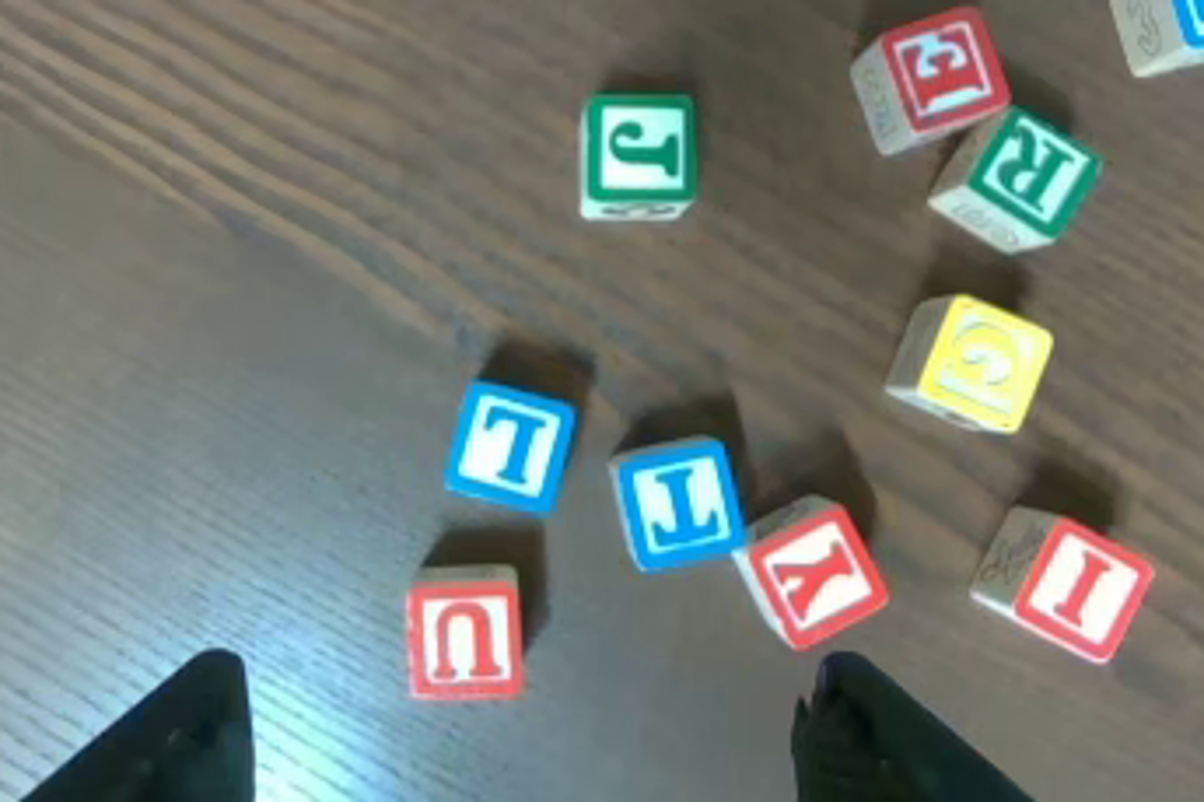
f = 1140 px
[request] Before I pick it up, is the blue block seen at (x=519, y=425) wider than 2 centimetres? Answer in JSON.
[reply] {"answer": true}
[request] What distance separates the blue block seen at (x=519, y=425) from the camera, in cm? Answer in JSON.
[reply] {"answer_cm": 31}
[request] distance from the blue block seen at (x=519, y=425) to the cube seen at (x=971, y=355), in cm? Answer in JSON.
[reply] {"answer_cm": 13}
